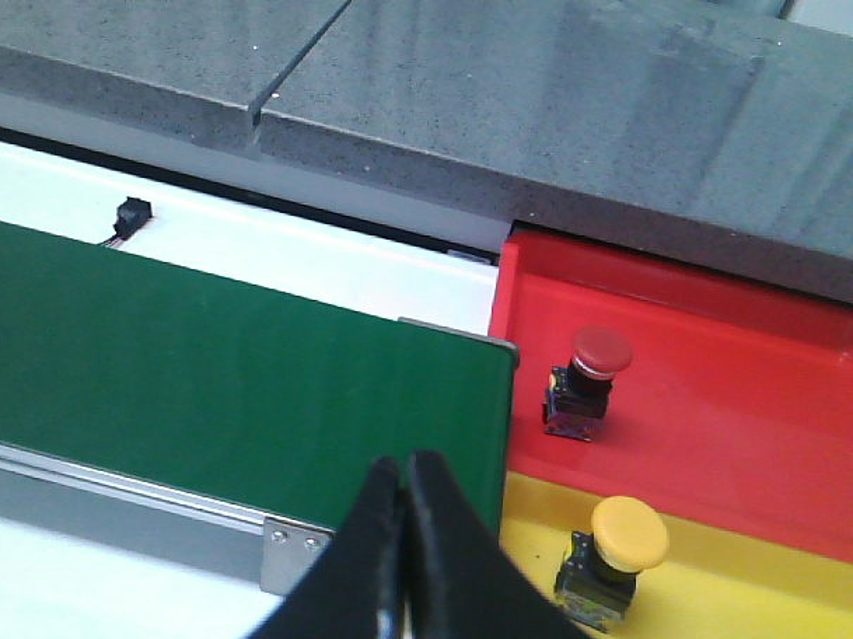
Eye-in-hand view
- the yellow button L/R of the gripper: Right.
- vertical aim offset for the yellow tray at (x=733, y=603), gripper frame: Down by 22.1 centimetres.
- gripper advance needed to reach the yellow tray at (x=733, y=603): 22.0 centimetres.
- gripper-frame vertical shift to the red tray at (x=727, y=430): Down by 17.8 centimetres.
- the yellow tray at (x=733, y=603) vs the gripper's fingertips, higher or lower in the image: Lower.
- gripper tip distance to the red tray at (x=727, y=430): 44.9 centimetres.
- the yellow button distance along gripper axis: 18.1 centimetres.
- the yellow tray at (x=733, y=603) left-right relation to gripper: Right.
